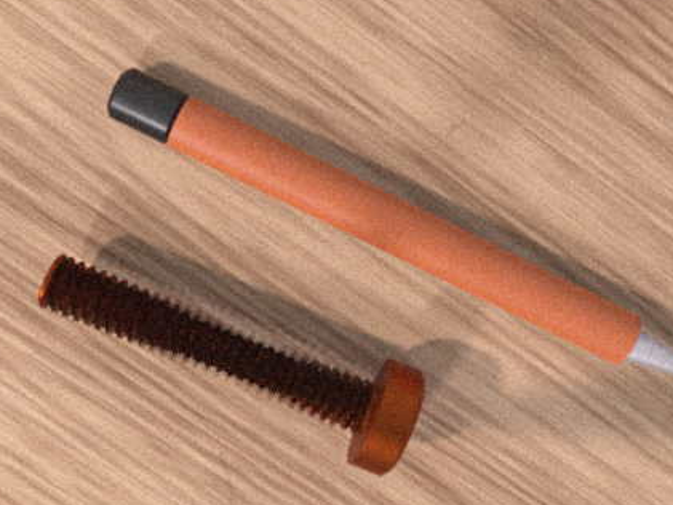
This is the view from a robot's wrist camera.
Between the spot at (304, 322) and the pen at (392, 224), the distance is 32 mm.
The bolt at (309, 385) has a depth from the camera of 180 mm.
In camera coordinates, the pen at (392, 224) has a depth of 176 mm.
